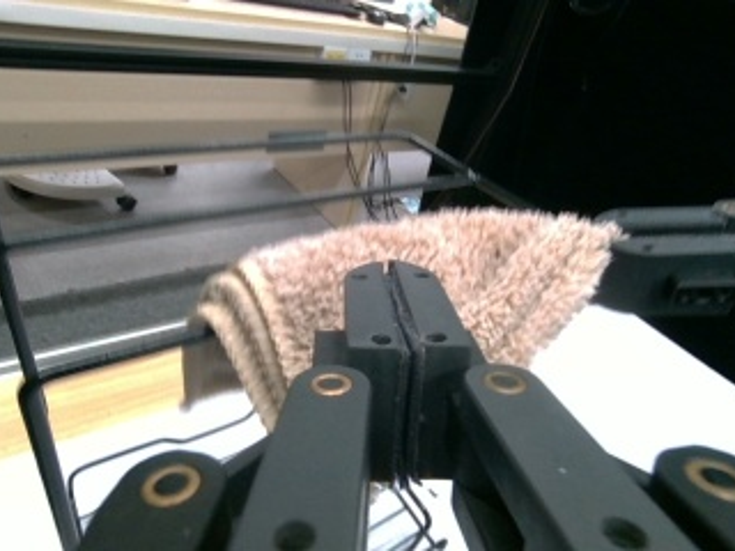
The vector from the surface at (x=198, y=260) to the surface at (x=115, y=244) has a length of 0.27 metres.
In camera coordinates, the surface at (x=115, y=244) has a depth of 1.54 metres.
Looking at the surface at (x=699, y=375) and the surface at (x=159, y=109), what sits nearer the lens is the surface at (x=699, y=375).
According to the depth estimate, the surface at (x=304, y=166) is 2.06 metres from the camera.
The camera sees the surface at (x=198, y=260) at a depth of 1.58 metres.
